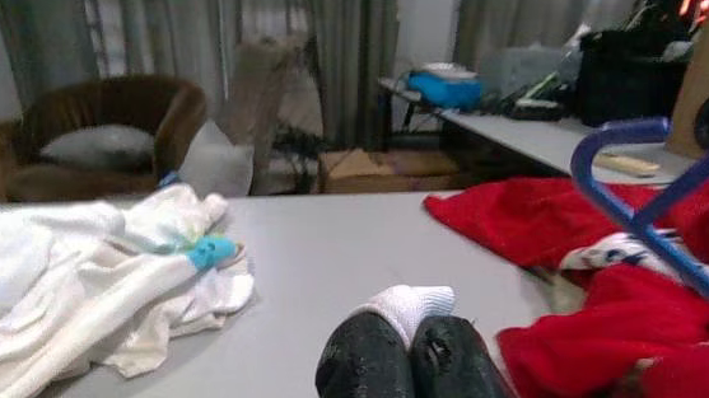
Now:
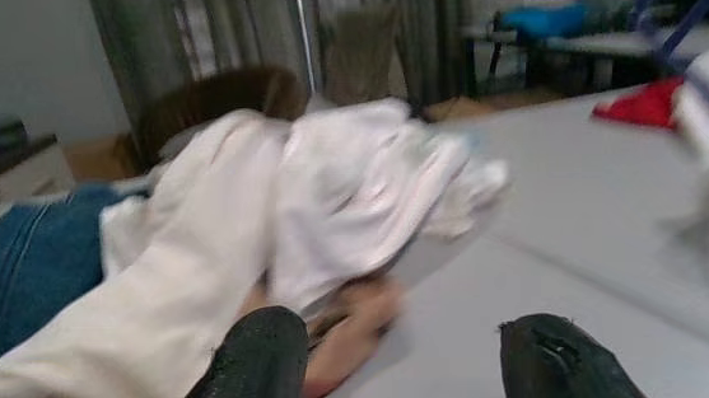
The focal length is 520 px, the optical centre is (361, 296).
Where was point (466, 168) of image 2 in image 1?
[187, 288]
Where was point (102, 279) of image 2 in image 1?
out of view
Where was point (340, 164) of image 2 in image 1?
out of view
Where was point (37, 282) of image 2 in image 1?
out of view
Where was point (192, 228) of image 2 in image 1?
out of view
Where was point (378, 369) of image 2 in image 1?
out of view
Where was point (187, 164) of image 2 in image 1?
out of view
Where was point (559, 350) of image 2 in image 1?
on the gripper
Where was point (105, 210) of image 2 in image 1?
out of view
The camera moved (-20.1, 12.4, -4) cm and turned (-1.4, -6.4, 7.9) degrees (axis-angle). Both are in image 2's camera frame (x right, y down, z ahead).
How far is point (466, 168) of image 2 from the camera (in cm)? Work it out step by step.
Same point in image 1: (187, 288)
Lens distortion: small
Without the rotation = (187, 288) rotated by (1.4, 6.4, -7.9) degrees = (249, 295)
Shift in x = 249 − 466 = -217 px
Pixels from centre = 249 − 361 = -112 px
Depth = (focal length × move right − pixels from centre × move ahead) / shift = (520 × (-20.1) − (-112) × (-4)) / (-217) = (-10452 − 448) / (-217) = -10900 / (-217) = 50.2 cm
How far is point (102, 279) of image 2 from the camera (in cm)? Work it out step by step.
Same point in image 1: out of view, so can't triangulate
Estimated depth ≈ 38.7 cm
